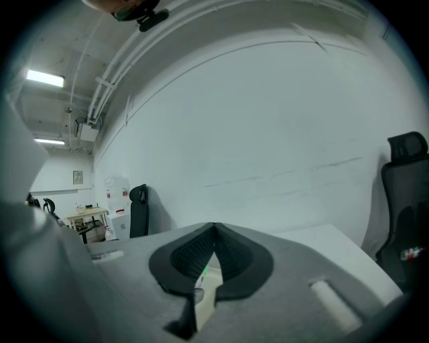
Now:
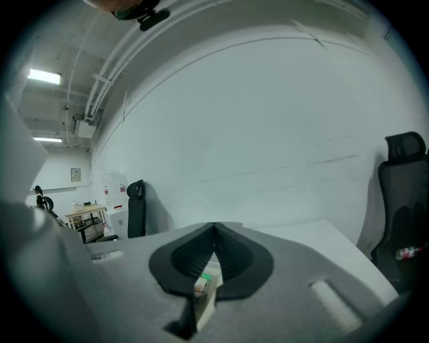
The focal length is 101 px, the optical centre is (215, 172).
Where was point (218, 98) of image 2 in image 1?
[221, 102]
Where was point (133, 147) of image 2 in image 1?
[136, 151]
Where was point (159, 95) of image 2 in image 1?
[162, 99]
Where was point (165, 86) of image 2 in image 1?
[168, 90]
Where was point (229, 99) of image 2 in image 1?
[233, 103]
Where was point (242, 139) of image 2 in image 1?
[246, 143]
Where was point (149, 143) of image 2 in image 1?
[152, 147]
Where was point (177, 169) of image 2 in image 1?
[181, 173]
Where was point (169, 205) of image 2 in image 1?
[173, 210]
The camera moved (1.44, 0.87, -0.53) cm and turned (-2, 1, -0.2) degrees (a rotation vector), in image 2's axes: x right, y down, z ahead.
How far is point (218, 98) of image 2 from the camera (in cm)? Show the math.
Same point in image 1: (221, 102)
Lens distortion: too large to triangulate
Depth ≈ 58.9 cm
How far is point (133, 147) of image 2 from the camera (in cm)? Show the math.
Same point in image 1: (136, 151)
Lens distortion: too large to triangulate
Depth ≈ 94.6 cm
